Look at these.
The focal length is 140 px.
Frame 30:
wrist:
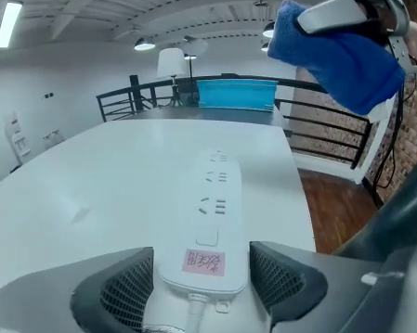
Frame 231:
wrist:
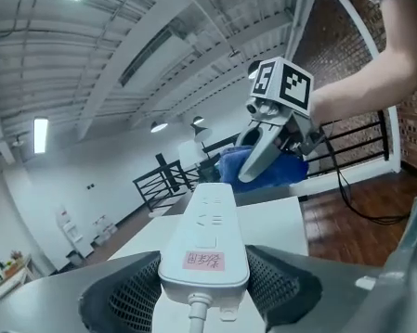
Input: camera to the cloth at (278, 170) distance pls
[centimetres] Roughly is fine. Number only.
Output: 23
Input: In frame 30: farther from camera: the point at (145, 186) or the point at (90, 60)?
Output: point at (90, 60)
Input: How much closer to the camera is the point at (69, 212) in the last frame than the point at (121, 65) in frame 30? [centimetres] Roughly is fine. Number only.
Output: 91
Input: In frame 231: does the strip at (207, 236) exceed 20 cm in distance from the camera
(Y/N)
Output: N.
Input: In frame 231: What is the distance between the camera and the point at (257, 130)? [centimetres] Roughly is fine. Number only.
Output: 25
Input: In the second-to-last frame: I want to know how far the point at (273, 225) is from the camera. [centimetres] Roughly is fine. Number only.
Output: 13
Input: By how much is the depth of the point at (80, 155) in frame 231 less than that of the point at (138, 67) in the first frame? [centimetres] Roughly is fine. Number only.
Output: 80
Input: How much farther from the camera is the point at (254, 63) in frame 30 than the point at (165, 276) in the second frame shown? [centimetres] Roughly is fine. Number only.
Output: 390
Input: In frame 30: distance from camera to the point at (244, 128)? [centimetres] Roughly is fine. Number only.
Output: 39
